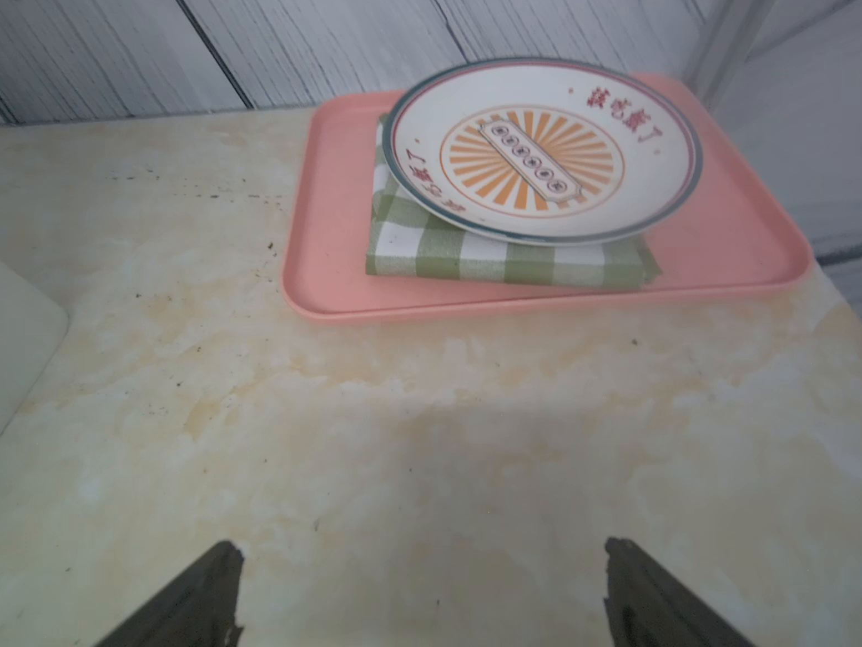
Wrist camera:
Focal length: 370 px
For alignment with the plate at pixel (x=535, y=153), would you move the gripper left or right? Right
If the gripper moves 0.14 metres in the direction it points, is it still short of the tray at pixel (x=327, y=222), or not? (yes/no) Yes
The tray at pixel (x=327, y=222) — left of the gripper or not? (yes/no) Yes
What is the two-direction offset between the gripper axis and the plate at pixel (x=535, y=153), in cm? Right: 6.8 centimetres and up: 7.5 centimetres
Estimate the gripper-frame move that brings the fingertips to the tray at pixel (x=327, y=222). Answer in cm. Left: 6.9 centimetres, up: 3.6 centimetres and forward: 19.1 centimetres
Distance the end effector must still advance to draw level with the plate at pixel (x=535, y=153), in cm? 20.3 centimetres
